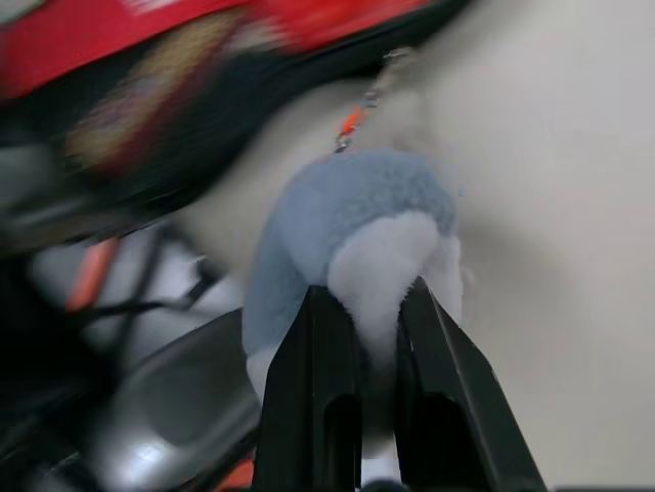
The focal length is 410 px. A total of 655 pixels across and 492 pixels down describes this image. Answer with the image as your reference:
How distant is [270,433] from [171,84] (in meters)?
0.157

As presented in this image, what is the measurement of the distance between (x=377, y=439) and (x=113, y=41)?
0.190 meters

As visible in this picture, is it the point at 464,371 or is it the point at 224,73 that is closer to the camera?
the point at 464,371

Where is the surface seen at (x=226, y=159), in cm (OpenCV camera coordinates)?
(-4.1, -3.7, 17.2)

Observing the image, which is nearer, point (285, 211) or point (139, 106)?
point (285, 211)

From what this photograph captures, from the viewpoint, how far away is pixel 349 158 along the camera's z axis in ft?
0.296

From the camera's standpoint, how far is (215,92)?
6.61 inches

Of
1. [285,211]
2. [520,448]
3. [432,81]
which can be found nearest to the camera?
[520,448]

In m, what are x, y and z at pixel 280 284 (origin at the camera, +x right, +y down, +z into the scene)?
(-0.010, 0.009, 0.092)

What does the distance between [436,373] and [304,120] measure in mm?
135

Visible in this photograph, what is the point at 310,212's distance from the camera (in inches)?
3.29

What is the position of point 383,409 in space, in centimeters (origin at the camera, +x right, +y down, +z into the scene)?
(1.1, 2.9, 7.2)

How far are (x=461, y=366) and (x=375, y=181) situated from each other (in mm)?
38

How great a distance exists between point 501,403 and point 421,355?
0.014 m

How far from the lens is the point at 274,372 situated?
66 mm

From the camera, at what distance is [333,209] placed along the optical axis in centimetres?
7.9

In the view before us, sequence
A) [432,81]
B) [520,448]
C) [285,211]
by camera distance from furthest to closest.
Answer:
[432,81] → [285,211] → [520,448]

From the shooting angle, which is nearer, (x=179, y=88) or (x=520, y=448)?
(x=520, y=448)

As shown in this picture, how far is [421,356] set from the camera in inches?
2.50

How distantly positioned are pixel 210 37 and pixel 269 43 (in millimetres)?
26

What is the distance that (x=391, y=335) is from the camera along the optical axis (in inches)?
2.76

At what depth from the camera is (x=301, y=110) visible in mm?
173

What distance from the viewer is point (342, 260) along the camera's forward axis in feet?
0.240
